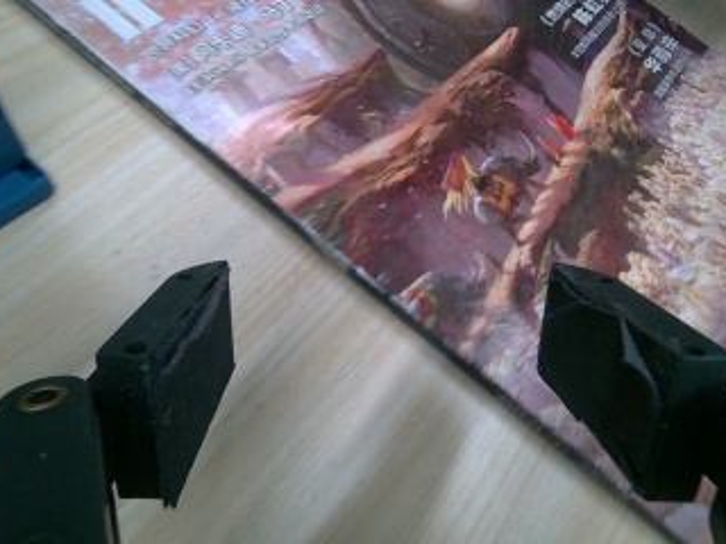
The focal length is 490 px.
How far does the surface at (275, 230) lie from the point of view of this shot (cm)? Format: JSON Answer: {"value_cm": 13}
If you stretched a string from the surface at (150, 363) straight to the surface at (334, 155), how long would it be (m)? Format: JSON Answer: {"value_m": 0.09}
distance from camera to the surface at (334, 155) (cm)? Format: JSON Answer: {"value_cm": 14}
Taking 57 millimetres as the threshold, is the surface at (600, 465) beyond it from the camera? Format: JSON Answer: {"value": true}
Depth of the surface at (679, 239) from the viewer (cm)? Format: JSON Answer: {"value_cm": 16}
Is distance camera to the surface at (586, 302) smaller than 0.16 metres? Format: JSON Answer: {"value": true}
